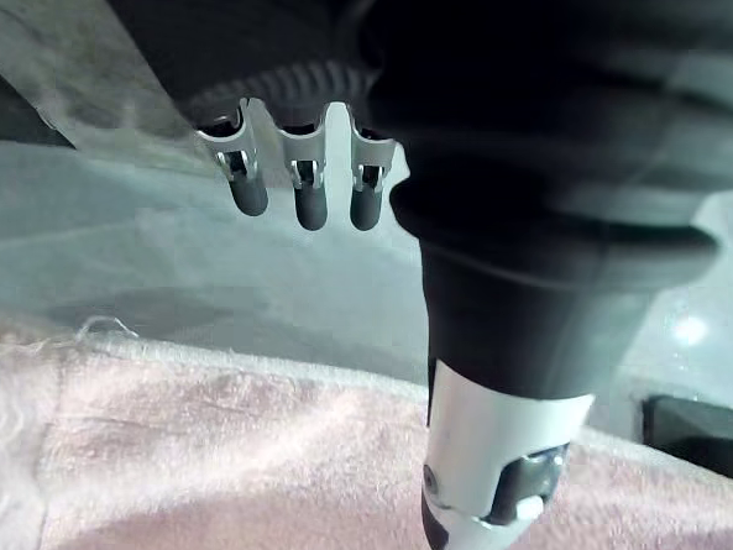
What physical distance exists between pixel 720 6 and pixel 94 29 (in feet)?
0.74

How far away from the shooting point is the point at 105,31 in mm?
175

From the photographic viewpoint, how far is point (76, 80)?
0.21m

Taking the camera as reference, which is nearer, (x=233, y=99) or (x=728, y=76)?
(x=728, y=76)

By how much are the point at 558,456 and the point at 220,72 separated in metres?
0.10

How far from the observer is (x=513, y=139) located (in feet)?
0.16

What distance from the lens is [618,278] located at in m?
0.05

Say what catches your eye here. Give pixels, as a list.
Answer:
- towel [224, 465]

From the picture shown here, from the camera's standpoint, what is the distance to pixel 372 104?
0.209 feet

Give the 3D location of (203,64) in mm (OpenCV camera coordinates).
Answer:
(-30, -39, 72)

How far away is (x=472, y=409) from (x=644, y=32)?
0.201ft

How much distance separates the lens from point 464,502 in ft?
0.27

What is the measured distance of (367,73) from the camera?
61mm

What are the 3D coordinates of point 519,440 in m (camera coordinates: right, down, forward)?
(0.029, 0.031, 0.068)

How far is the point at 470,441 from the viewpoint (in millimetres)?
74

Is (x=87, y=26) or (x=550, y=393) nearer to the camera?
(x=550, y=393)
